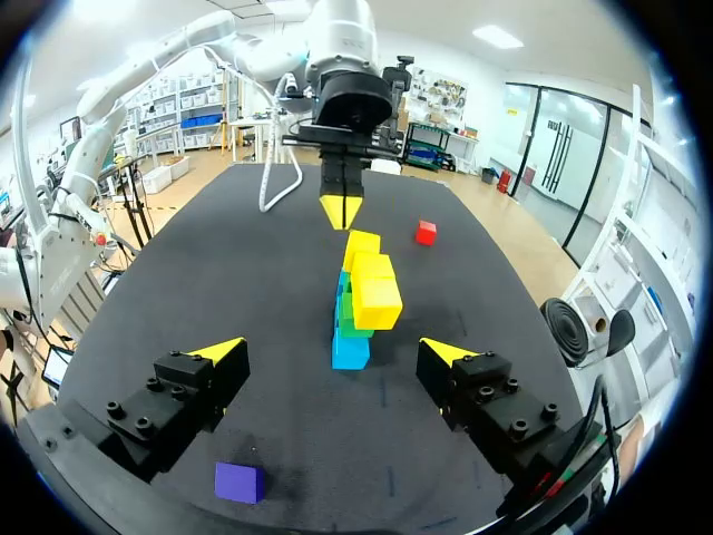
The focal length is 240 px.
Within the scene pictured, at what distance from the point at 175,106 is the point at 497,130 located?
6.495 meters

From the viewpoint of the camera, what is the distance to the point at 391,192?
0.557 metres

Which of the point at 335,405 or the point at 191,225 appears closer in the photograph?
the point at 335,405

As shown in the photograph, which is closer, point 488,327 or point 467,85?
point 488,327

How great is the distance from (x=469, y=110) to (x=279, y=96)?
4846 mm

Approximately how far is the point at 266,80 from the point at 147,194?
303.6cm

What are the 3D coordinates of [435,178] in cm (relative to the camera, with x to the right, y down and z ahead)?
(145.2, -123.8, 328.6)

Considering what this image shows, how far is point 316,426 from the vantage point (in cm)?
16.0

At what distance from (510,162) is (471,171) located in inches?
35.06

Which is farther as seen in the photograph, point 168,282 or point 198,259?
point 198,259

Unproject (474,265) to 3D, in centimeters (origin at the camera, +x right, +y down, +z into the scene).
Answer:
(22.9, 1.2, 36.0)

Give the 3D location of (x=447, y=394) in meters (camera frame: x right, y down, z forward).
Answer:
(0.039, 0.050, 0.070)

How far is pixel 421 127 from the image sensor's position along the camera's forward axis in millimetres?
3414

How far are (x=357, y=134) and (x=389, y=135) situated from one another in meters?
2.394

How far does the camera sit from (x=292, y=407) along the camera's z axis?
17.1cm

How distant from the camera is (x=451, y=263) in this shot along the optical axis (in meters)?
0.358

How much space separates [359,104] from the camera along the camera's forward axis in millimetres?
182

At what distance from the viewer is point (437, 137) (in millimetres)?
3637

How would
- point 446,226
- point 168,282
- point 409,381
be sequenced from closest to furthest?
point 409,381, point 168,282, point 446,226

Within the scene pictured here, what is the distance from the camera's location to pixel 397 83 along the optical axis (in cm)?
182.7

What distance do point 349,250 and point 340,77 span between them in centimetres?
16.8

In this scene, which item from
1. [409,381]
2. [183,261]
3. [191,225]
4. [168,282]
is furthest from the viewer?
[191,225]

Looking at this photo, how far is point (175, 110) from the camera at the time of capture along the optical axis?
10.052 ft
